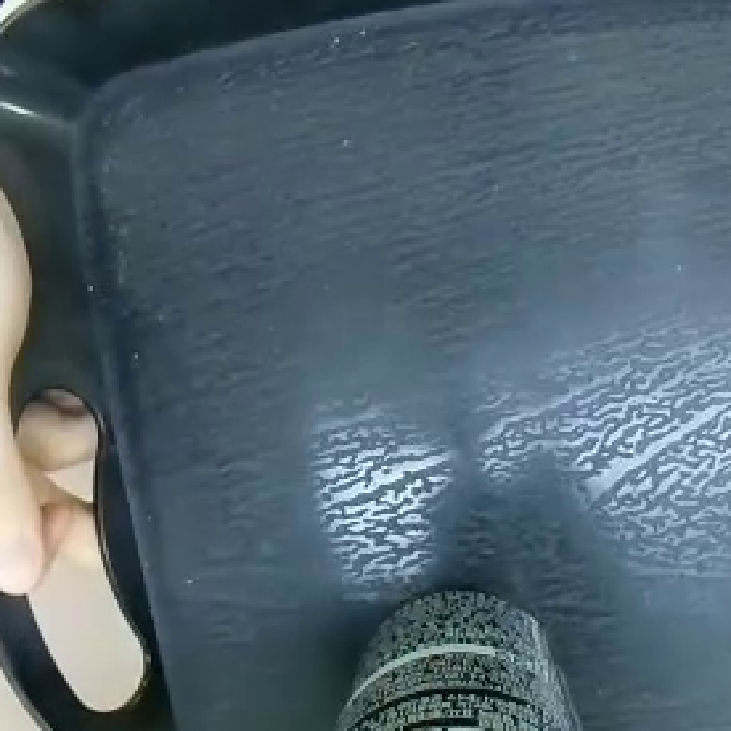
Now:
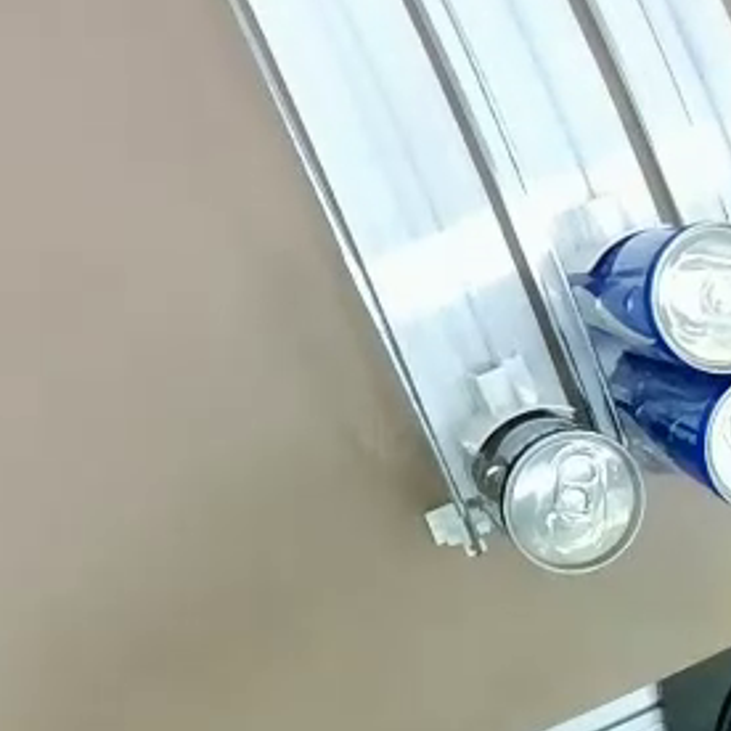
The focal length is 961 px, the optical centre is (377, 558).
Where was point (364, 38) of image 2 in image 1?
hidden
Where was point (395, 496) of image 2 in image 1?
out of view
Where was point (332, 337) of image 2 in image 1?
out of view
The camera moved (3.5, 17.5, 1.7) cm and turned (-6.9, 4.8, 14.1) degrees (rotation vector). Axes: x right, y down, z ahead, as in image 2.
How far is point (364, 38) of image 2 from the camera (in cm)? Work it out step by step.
In image 1: hidden, so can't triangulate
Depth ≈ 39.4 cm
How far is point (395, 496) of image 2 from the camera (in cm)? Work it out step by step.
In image 1: out of view, so can't triangulate
Depth ≈ 46.4 cm
